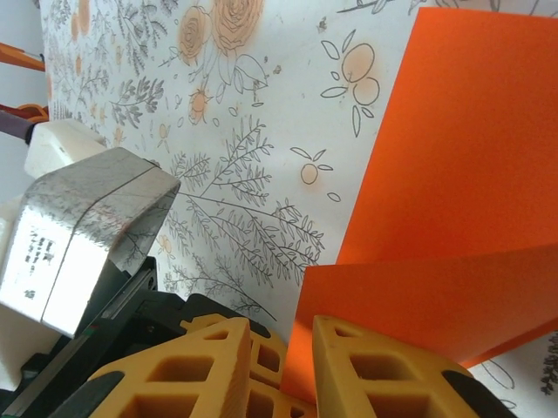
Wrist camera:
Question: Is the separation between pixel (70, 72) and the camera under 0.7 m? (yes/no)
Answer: Yes.

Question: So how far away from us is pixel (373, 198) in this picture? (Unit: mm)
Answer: It's about 105 mm away.

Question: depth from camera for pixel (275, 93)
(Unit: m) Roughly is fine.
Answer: Its depth is about 0.14 m.

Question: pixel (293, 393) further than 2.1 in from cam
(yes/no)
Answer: Yes.

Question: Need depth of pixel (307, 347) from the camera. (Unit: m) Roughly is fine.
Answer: 0.10 m.

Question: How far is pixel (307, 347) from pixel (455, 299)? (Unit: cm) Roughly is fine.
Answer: That's roughly 5 cm.

